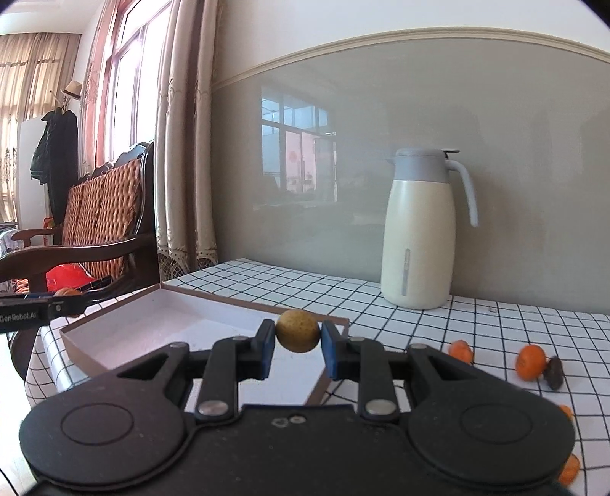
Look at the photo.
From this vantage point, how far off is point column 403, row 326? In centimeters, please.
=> 41.7 centimeters from the camera.
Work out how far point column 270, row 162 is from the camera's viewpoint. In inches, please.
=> Roughly 28.6 inches.
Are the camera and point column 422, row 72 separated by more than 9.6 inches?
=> Yes
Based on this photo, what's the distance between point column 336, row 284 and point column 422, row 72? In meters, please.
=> 0.504 meters
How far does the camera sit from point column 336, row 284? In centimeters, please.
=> 60.4 centimeters, roughly.
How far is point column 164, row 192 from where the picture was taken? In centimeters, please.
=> Roughly 76.8 centimeters from the viewpoint.
